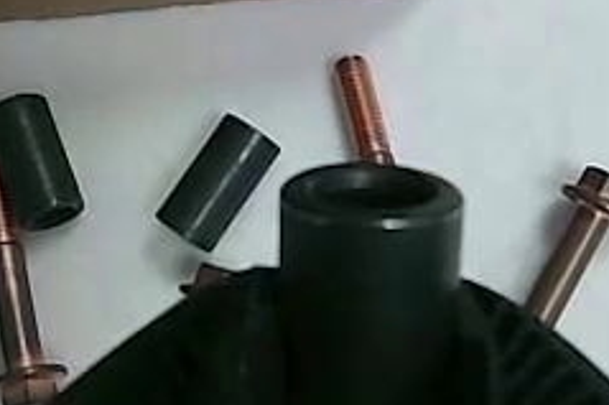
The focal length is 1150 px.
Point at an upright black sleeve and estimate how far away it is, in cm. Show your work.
Position in the image: (365, 299)
Edge pixels: (287, 350), (455, 355)
Size in pixels = √((455 - 287)² + (355 - 350)²) = 168 px
Physical size ≈ 2.0 cm
Depth = focal length · physical size / size in pixels = 1150 · 2.0 / 168 = 13.7 cm
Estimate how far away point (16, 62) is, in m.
0.322
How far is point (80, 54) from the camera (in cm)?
32.0
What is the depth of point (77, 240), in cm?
30.9
